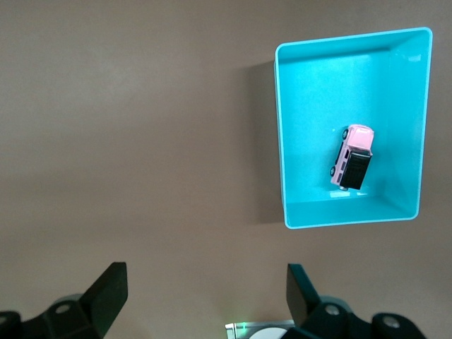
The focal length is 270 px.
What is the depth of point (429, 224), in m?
0.545
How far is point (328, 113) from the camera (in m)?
0.502
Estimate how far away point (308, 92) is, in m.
0.494
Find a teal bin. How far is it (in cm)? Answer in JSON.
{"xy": [366, 79], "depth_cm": 48.4}
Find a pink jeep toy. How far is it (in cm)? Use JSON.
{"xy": [349, 169], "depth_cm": 48.9}
